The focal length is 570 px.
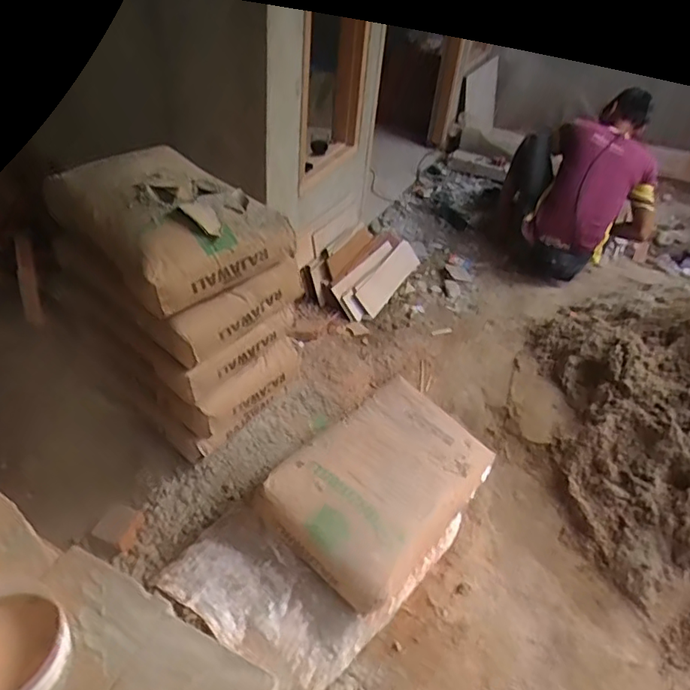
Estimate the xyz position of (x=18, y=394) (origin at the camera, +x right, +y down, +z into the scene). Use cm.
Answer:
(-107.2, 16.2, 187.1)

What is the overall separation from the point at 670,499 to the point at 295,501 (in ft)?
3.416

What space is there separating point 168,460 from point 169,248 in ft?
2.202

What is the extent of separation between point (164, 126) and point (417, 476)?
1.341 m

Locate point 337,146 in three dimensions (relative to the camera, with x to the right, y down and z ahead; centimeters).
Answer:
(-3.9, -98.7, 283.1)

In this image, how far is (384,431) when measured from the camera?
1.528 metres

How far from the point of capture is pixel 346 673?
1315 millimetres

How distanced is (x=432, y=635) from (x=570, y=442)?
761mm

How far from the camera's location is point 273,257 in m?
1.382

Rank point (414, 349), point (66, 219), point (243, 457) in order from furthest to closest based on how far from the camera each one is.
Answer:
1. point (414, 349)
2. point (243, 457)
3. point (66, 219)

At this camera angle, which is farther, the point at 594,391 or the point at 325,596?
the point at 594,391

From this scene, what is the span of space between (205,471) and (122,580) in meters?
0.696

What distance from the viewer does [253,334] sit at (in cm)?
149.8

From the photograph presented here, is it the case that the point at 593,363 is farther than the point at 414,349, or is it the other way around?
the point at 414,349

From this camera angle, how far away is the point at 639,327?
84.26 inches

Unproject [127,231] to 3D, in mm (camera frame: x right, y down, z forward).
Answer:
(-486, -253, 1275)

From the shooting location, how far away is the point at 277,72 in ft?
6.353

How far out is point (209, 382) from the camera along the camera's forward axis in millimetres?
1435

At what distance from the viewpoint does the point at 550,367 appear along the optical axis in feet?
6.972

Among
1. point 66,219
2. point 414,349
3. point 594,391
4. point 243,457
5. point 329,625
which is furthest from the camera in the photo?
point 414,349

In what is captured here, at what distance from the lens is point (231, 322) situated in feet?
4.535

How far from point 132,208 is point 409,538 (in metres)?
0.987
